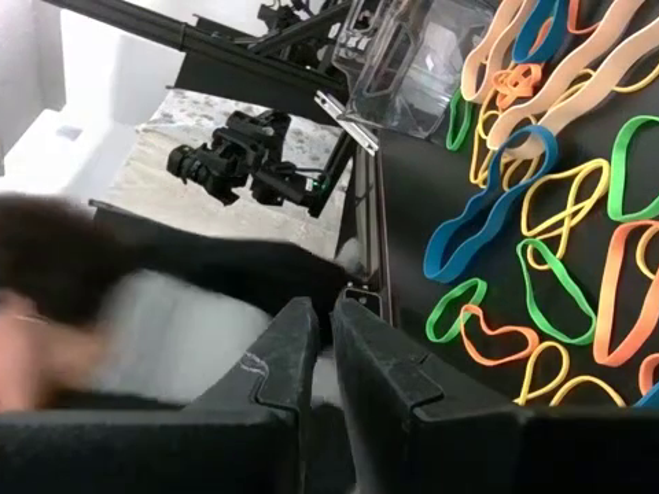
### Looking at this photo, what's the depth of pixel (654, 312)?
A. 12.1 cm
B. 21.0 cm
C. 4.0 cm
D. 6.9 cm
B.

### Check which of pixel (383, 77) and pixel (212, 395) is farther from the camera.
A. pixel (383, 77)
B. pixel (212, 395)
A.

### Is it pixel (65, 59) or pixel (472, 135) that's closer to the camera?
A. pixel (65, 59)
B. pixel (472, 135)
B.

